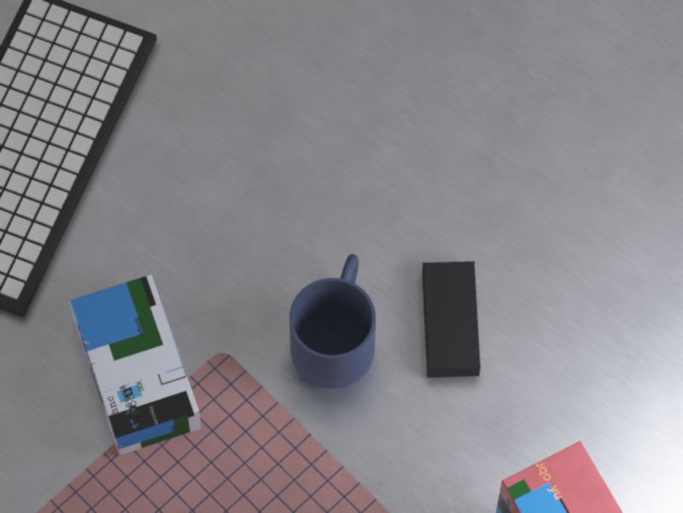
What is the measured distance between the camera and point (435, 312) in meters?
2.377

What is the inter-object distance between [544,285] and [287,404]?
0.845 feet

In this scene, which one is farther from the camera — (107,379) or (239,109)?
(239,109)

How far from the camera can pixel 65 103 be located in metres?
2.462

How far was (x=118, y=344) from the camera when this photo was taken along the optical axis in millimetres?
2337

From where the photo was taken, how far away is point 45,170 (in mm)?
2436

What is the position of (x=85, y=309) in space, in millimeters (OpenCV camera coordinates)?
(-224, 46, 2350)

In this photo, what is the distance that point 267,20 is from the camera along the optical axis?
2.516 m

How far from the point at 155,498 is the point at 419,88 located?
1.517 ft

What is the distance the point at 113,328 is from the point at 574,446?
1.456 ft

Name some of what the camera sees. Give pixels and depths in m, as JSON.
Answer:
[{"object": "box", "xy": [451, 319], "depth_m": 2.375}]

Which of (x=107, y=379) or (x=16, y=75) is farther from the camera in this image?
(x=16, y=75)

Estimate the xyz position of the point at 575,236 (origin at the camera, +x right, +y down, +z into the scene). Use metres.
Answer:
(0.212, -0.018, 2.431)

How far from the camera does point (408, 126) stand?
2.473 m

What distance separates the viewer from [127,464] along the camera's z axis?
2344 mm

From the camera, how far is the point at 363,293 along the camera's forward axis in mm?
2327

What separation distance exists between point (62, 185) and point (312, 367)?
0.966 feet
